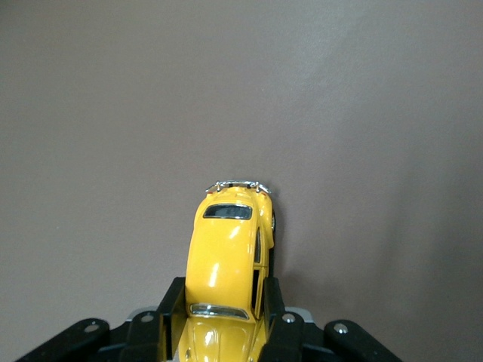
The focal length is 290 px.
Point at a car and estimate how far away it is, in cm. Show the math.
Pixel: (230, 256)
Edges: (186, 268), (267, 275)
Apparent size = sqrt((267 - 186)**2 + (275 - 268)**2) = 81 px
Real size ~ 4.2 cm
Depth = focal length * real size / apparent size = 290 * 4.2 / 81 = 15.0 cm
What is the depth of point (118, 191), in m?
0.209
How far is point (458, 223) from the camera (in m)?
0.156
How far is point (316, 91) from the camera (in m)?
0.196
